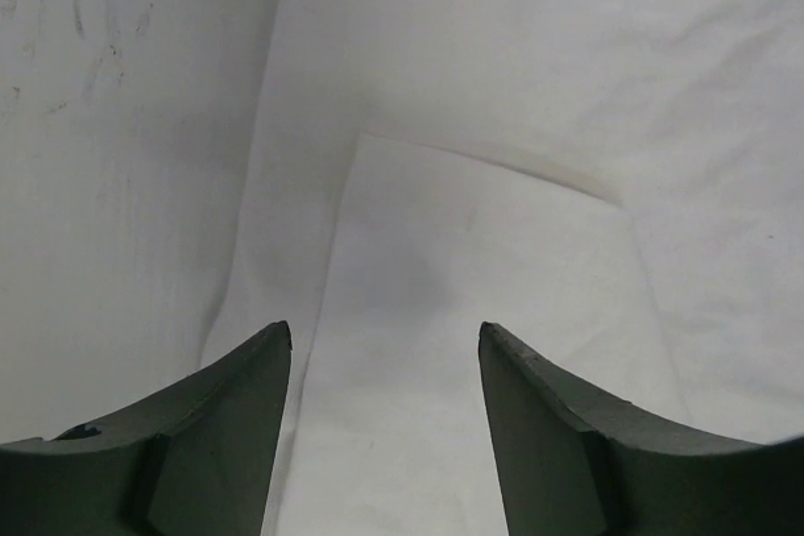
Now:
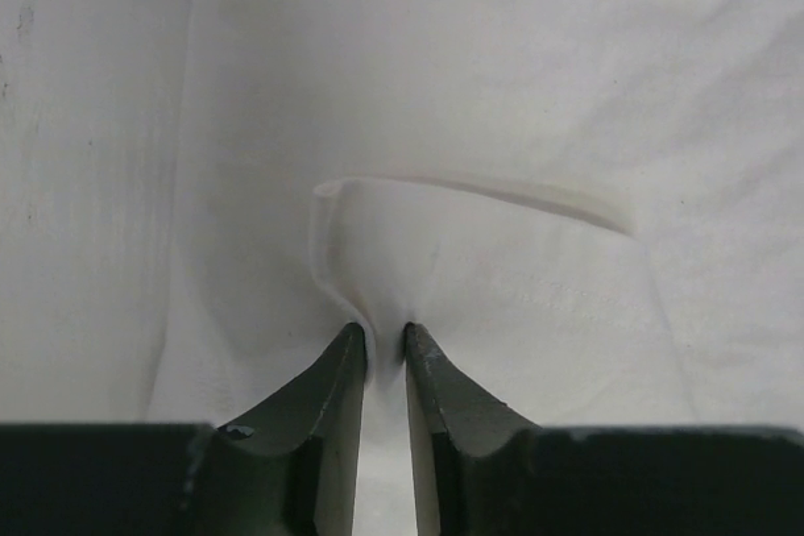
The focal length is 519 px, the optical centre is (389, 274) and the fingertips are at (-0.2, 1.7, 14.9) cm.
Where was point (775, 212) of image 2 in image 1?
[734, 198]
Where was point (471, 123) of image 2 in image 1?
[486, 112]
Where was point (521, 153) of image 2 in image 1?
[526, 139]
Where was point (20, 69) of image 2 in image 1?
[135, 61]
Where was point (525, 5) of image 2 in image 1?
[531, 24]
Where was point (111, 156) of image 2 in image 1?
[199, 128]
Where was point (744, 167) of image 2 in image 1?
[707, 159]
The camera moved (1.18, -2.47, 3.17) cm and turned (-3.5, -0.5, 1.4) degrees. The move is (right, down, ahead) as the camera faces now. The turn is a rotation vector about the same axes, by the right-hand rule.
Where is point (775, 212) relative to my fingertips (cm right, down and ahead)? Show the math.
Same point in image 1: (734, 198)
Lens distortion: small
Without the rotation = (734, 198) rotated by (3.5, 0.5, -1.4) degrees = (742, 156)
Disparity in y = 156 - 212 = -56 px
Pixels from centre = 156 - 274 = -118 px
Depth = (focal length * move down - pixels from centre * move ahead) / disparity = (519 * (-2.47) - (-118) * 3.17) / (-56) = (-1281.93 - (-374.06)) / (-56) = -907.87 / (-56) = 16.2 cm
Right of the camera: about 12.2 cm
Down from the camera: about -2.0 cm
From the fingertips = (right, down, depth) - fingertips = (12.2, -2.0, 16.2) - (-0.2, 1.7, 14.9) = (12.4, -3.7, 1.3) cm
Between the fingers? no
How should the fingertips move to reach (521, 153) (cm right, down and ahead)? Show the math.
Same point in image 1: (526, 139)
Lens distortion: small
Without the rotation = (526, 139) rotated by (3.5, 0.5, -1.4) degrees = (530, 101)
Disparity in y = 101 - 153 = -52 px
Pixels from centre = 101 - 274 = -173 px
Depth = (focal length * move down - pixels from centre * move ahead) / disparity = (519 * (-2.47) - (-173) * 3.17) / (-52) = (-1281.93 - (-548.41)) / (-52) = -733.52 / (-52) = 14.1 cm
Right of the camera = (x - centre x) * depth / focal length = (521 - 389) * 14.1 / 519 = 3.6 cm
Down from the camera = (y - centre y) * depth / focal length = (153 - 274) * 14.1 / 519 = -3.3 cm
From the fingertips = (right, down, depth) - fingertips = (3.6, -3.3, 14.1) - (-0.2, 1.7, 14.9) = (3.8, -5.0, -0.8) cm
Between the fingers? no
